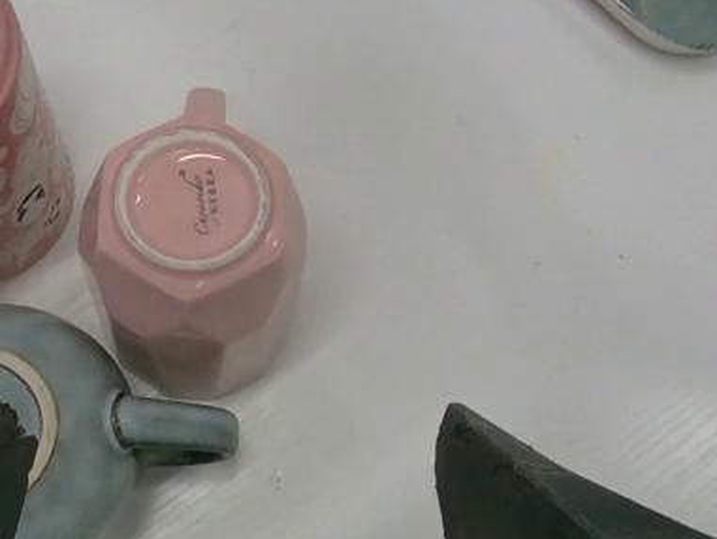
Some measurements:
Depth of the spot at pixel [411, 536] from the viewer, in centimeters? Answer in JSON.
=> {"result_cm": 33.3}
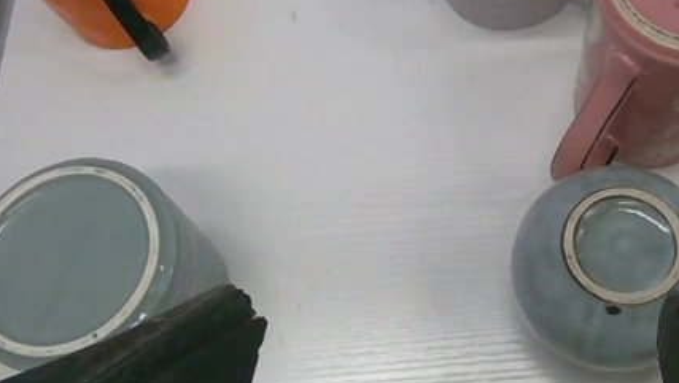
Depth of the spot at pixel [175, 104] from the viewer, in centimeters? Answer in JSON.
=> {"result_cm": 46.2}
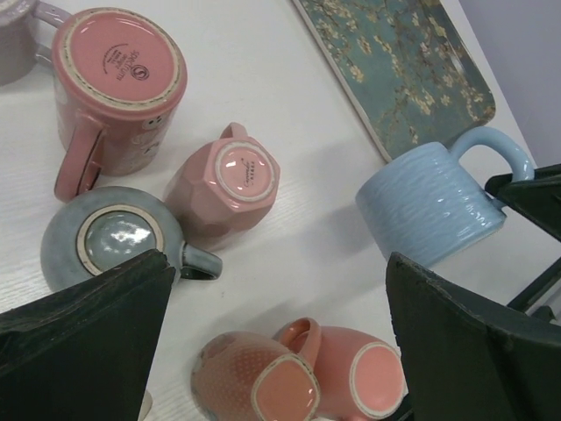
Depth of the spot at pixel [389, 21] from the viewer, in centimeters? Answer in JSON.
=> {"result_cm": 58.5}
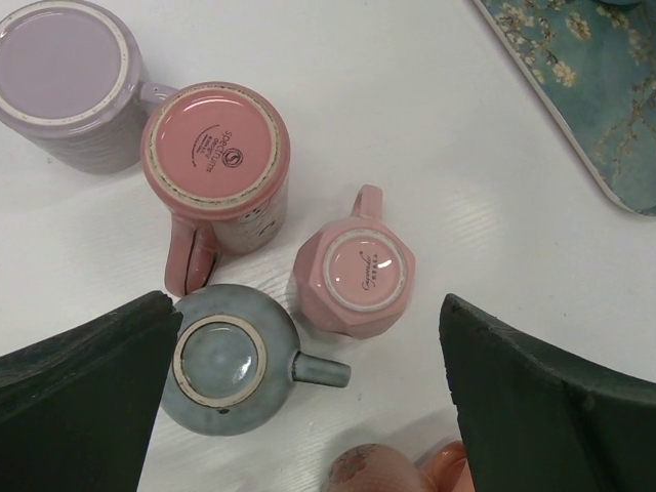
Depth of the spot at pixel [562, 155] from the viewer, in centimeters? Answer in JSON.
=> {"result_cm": 40.8}
